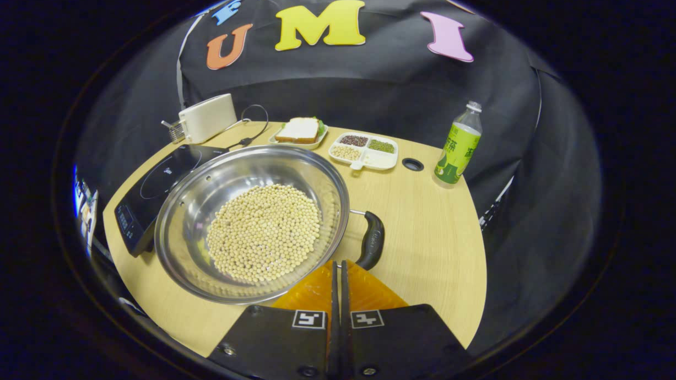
Query: In terms of distance to the camera, which is greater: the green bottle located at (459, 145) or pixel (372, 91)?
Result: pixel (372, 91)
Query: How much depth separates the steel pot located at (203, 201) from the plate located at (317, 144), in cm?
Result: 20.1cm
Query: Range to the white toaster located at (207, 118), in cm?
Result: 46.3cm
Query: Distance from camera: which is greater, pixel (473, 272) or pixel (481, 181)?
Result: pixel (481, 181)
